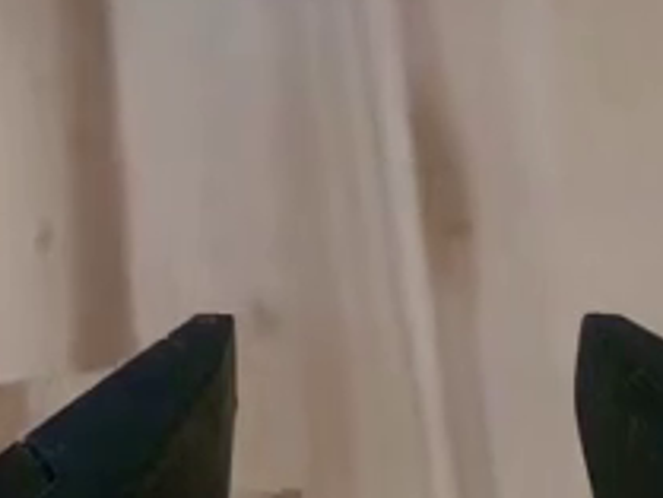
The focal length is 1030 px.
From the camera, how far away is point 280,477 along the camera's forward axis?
0.303 m

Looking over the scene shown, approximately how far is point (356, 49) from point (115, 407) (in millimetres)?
248

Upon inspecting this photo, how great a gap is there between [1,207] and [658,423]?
25.4 centimetres

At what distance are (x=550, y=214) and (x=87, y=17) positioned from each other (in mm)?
155

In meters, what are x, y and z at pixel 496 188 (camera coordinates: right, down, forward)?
(0.050, -0.019, 0.314)

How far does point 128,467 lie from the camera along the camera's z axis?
71 mm

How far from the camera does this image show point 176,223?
1.012 feet

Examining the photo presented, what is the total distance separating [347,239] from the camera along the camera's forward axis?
1.019ft

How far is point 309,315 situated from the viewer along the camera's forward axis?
308 mm

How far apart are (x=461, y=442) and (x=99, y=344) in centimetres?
11.0

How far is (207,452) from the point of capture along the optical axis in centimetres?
9.0

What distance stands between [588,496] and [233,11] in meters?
0.181

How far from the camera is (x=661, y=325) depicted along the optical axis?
12.32 inches

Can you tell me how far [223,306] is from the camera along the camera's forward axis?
307 mm

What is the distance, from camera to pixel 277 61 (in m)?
0.315

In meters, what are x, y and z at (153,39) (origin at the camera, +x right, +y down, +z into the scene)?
(-0.055, -0.065, 0.314)

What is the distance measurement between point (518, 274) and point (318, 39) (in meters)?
0.094

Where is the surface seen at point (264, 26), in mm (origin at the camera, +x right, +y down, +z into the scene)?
(-21, -69, 316)
